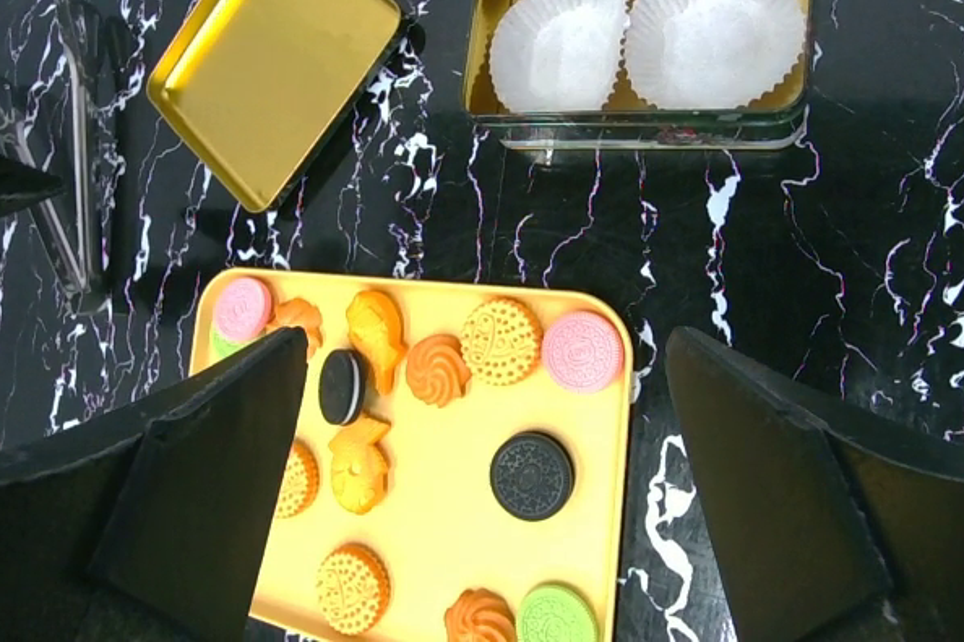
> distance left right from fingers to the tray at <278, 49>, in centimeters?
15.4cm left
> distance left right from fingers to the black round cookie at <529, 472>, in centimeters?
2.2cm right
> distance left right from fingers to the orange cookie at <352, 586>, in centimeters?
8.0cm left
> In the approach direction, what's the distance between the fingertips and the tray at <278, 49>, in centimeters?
33.8cm
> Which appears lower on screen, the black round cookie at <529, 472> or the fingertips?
the black round cookie at <529, 472>
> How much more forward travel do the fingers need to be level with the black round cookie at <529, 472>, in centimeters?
5.1cm
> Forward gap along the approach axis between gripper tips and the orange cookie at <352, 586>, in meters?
0.012m
